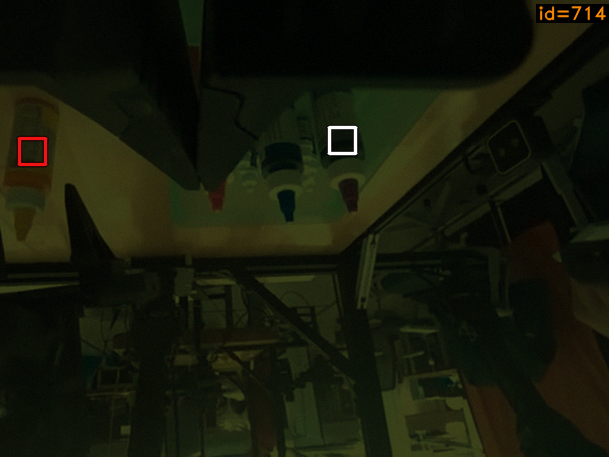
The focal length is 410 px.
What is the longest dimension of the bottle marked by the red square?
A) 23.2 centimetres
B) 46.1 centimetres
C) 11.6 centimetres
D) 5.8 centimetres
C

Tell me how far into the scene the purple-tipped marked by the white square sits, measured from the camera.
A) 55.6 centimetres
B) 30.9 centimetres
B

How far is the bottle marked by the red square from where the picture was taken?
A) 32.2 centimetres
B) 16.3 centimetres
A

